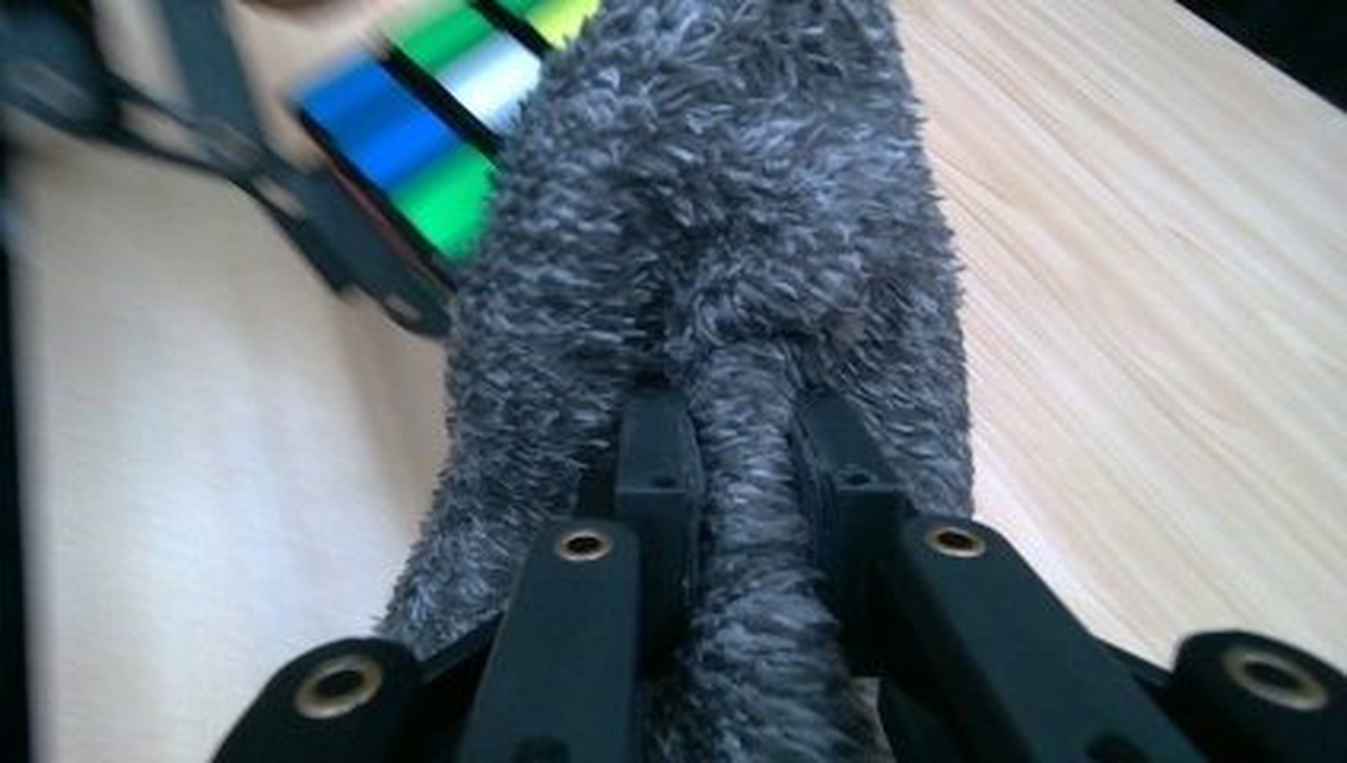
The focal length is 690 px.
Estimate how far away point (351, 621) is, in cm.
17.5
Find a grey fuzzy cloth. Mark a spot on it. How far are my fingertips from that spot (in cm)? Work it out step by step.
Where the fingertips would meet: at (726, 434), depth ≈ 11.2 cm
Grey fuzzy cloth: at (713, 249), depth ≈ 9.4 cm
Ahead = object depth - fingertip depth = 9.4 - 11.2 = -1.8 cm
Right of the fingertips ≈ -0.3 cm
Down from the fingertips ≈ -2.6 cm
Distance = √(ahead² + right² + down²) = √((-1.8)² + (-0.3)² + (-2.6)²) = 3.2 cm
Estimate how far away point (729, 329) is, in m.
0.10
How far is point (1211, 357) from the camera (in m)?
0.26
